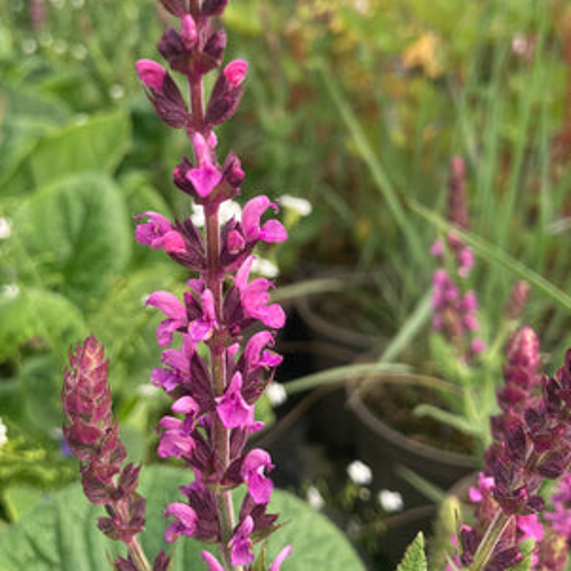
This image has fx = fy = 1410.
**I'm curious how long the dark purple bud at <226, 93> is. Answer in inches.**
0.4

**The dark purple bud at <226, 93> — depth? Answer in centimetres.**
20.8

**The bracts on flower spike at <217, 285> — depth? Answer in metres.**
0.218

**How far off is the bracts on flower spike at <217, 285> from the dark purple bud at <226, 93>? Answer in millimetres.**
31

